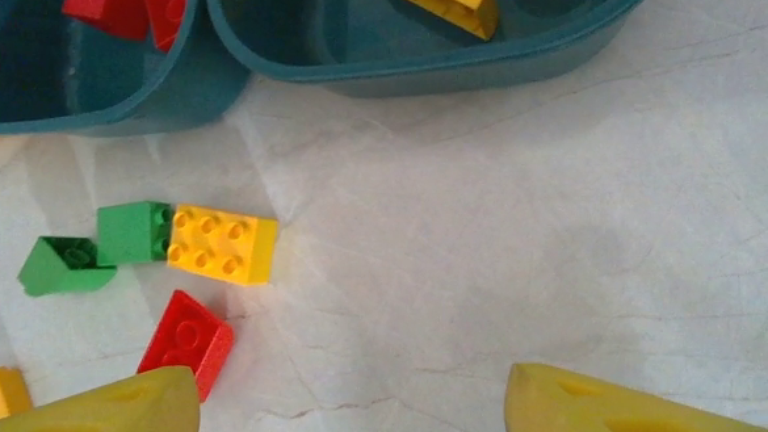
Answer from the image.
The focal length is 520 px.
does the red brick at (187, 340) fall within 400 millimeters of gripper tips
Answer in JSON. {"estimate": true}
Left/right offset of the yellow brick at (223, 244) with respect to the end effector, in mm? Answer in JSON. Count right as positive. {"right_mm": -57}
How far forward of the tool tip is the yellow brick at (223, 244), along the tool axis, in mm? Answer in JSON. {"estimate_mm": 137}
